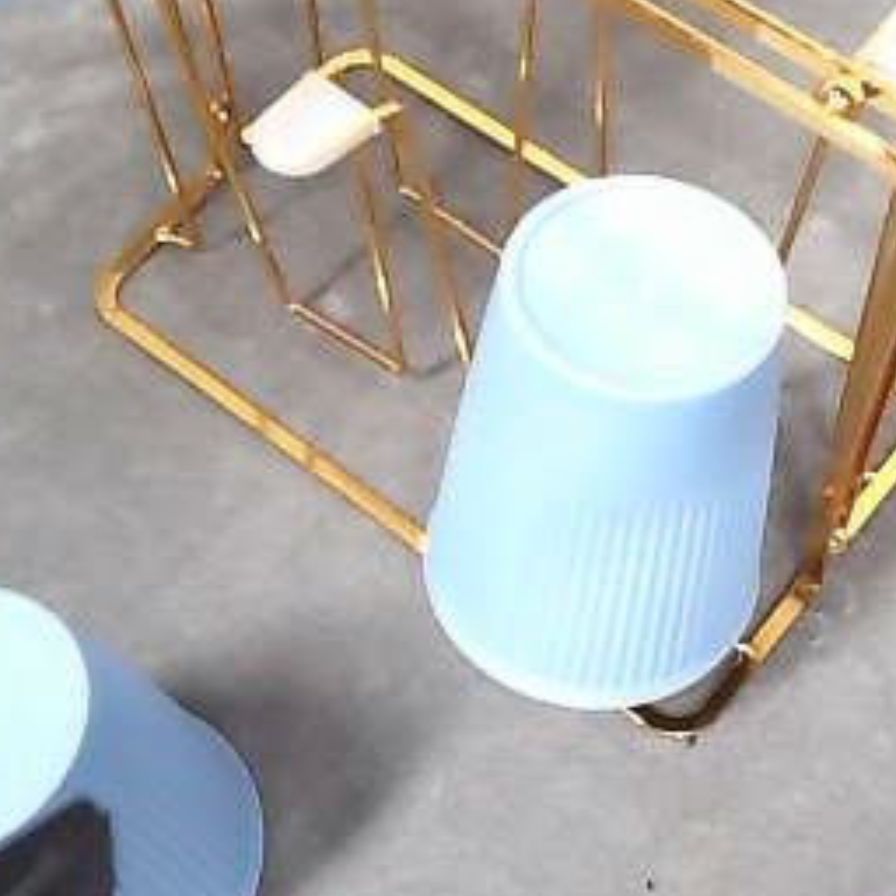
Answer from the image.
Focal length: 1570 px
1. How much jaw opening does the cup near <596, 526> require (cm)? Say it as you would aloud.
six centimetres
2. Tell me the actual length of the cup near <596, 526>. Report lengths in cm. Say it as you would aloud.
twelve centimetres
